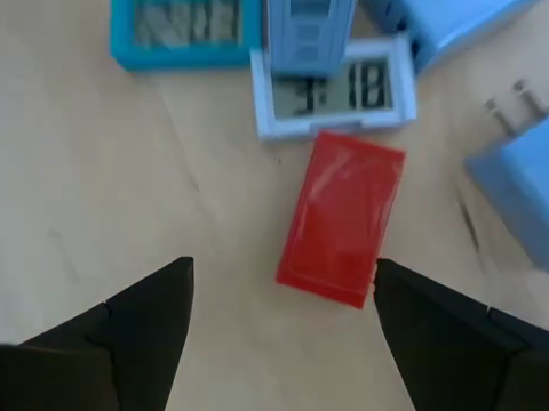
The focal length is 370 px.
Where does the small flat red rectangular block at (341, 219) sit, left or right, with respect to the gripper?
Right.
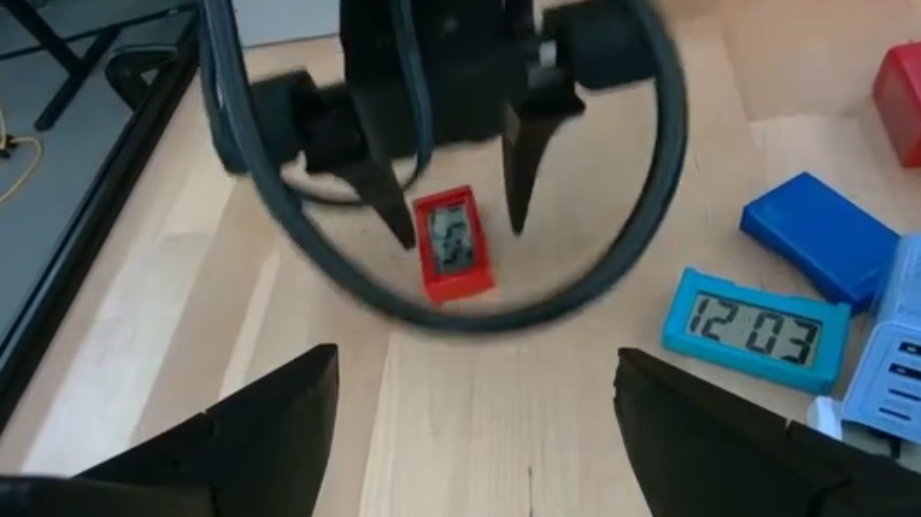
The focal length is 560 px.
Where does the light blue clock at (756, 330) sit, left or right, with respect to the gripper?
Right.
